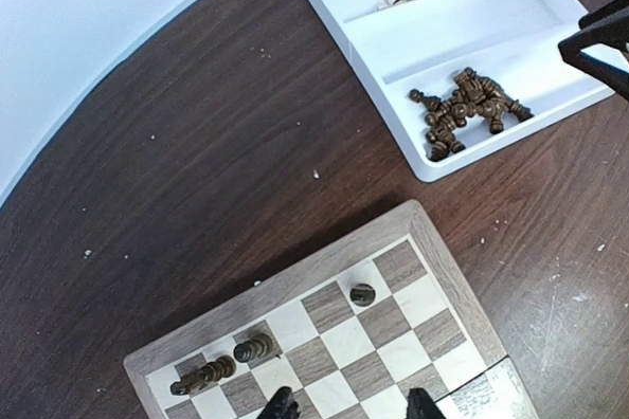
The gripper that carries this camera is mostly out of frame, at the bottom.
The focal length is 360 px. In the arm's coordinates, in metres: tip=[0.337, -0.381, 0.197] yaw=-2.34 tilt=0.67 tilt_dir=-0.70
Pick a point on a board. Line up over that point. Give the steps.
Board: pixel (349, 360)
Where the gripper would land: (365, 346)
Offset right in the image ≈ -0.011 m
Offset up in the image ≈ -0.011 m
Image right, in the arm's axes = (cos(yaw), sin(yaw)) = (cos(-2.34), sin(-2.34)) = (-0.696, -0.718)
Image up, in the arm's axes = (-sin(yaw), cos(yaw)) = (0.718, -0.696)
Move = offset right × image right + offset up × image up = -0.011 × (-0.696, -0.718) + (-0.011) × (0.718, -0.696) = (0.000, 0.016) m
New position = tip + move = (0.337, -0.381) + (0.000, 0.016) = (0.337, -0.365) m
Length of the move = √(0.000² + 0.016²) = 0.016 m
Lined up before moving (within 0.02 m)? 0.016 < 0.02, so yes
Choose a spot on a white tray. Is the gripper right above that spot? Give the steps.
White tray: pixel (500, 23)
Where the gripper would land: (365, 346)
Offset right in the image ≈ 0.151 m
Offset up in the image ≈ 0.316 m
Image right, in the arm's axes = (cos(yaw), sin(yaw)) = (cos(-2.34), sin(-2.34)) = (-0.696, -0.718)
Image up, in the arm's axes = (-sin(yaw), cos(yaw)) = (0.718, -0.696)
Move = offset right × image right + offset up × image up = 0.151 × (-0.696, -0.718) + 0.316 × (0.718, -0.696) = (0.122, -0.328) m
New position = tip + move = (0.337, -0.381) + (0.122, -0.328) = (0.459, -0.709) m
Length of the move = √(0.122² + (-0.328)²) = 0.350 m
Lined up (within 0.02 m)? 0.350 ≥ 0.02, so no
